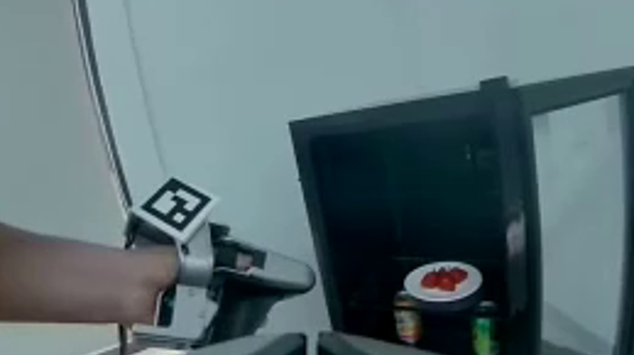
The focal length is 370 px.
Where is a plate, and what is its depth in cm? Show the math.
Pixel: (417, 292)
Edges: (405, 282), (481, 282)
Size in the image = 481 - 405 = 76 px
Real size ≈ 15.6 cm
Depth = focal length · real size / size in the image = 370 · 15.6 / 76 = 75.9 cm
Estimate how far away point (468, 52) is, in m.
1.141
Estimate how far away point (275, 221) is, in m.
1.090
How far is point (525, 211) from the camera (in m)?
0.461
